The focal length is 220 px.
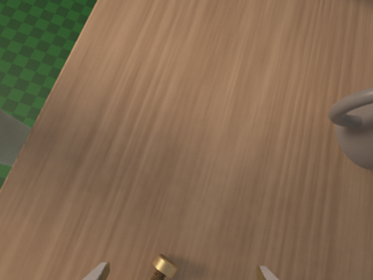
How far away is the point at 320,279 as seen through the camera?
6.45 inches

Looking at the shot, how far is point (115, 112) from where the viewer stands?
16.7 cm

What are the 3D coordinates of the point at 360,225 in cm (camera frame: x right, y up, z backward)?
(14.1, -6.9, -18.1)

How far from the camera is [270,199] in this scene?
172 millimetres

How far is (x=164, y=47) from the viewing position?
0.19 metres

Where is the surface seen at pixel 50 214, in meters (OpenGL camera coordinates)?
(-0.088, -0.048, -0.143)

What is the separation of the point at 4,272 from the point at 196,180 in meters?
0.13

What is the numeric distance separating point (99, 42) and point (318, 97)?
0.19 m

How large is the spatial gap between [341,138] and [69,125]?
0.22 meters

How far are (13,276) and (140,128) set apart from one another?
12.0cm

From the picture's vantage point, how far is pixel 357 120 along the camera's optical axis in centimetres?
17.4

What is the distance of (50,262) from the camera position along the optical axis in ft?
0.45

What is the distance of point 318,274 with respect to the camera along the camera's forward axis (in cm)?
16.5

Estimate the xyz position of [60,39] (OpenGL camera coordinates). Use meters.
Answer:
(-0.526, 0.418, -0.951)

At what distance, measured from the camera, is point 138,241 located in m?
0.15

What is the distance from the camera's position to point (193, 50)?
19.2 centimetres
